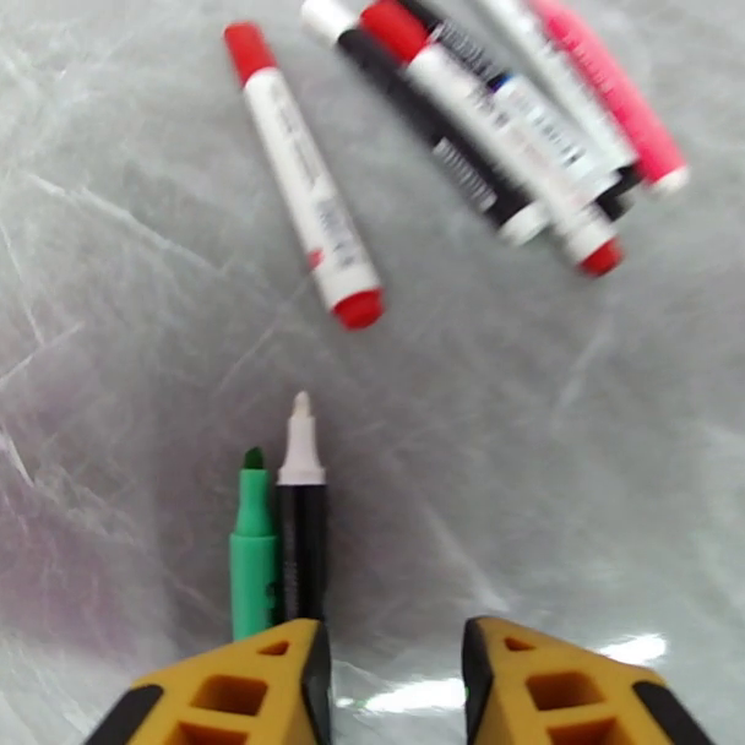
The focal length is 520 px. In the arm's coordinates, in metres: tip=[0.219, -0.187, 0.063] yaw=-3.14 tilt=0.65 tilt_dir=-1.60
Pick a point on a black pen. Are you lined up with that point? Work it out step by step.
Black pen: pixel (304, 526)
Spot straight below the gripper: (401, 576)
Offset right in the picture ≈ -0.028 m
Offset up in the picture ≈ 0.017 m
Picture right, in the arm's axes = (cos(yaw), sin(yaw)) = (cos(-3.14), sin(-3.14)) = (-1.000, -0.002)
Picture up, in the arm's axes = (-sin(yaw), cos(yaw)) = (0.002, -1.000)
Move = offset right * picture right + offset up * picture up = -0.028 * (-1.000, -0.002) + 0.017 * (0.002, -1.000) = (0.028, -0.017) m
Target = tip + move = (0.219, -0.187) + (0.028, -0.017) = (0.247, -0.204) m
Distance to move = sqrt(0.028^2 + (-0.017)^2) = 0.033 m
Lined up (within 0.02 m)? 0.033 >= 0.02, so no
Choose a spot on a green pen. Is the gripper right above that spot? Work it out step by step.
Green pen: pixel (251, 550)
Spot straight below the gripper: (401, 576)
Offset right in the picture ≈ -0.044 m
Offset up in the picture ≈ 0.009 m
Picture right, in the arm's axes = (cos(yaw), sin(yaw)) = (cos(-3.14), sin(-3.14)) = (-1.000, -0.002)
Picture up, in the arm's axes = (-sin(yaw), cos(yaw)) = (0.002, -1.000)
Move = offset right * picture right + offset up * picture up = -0.044 * (-1.000, -0.002) + 0.009 * (0.002, -1.000) = (0.044, -0.009) m
Target = tip + move = (0.219, -0.187) + (0.044, -0.009) = (0.263, -0.196) m
Distance to move = sqrt(0.044^2 + (-0.009)^2) = 0.045 m
Lined up (within 0.02 m)? 0.045 >= 0.02, so no
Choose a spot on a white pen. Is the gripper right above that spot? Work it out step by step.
White pen: pixel (310, 210)
Spot straight below the gripper: (401, 576)
Offset right in the picture ≈ -0.030 m
Offset up in the picture ≈ 0.111 m
Picture right, in the arm's axes = (cos(yaw), sin(yaw)) = (cos(-3.14), sin(-3.14)) = (-1.000, -0.002)
Picture up, in the arm's axes = (-sin(yaw), cos(yaw)) = (0.002, -1.000)
Move = offset right * picture right + offset up * picture up = -0.030 * (-1.000, -0.002) + 0.111 * (0.002, -1.000) = (0.030, -0.111) m
Target = tip + move = (0.219, -0.187) + (0.030, -0.111) = (0.249, -0.298) m
Distance to move = sqrt(0.030^2 + (-0.111)^2) = 0.115 m
Lined up (within 0.02 m)? 0.115 >= 0.02, so no
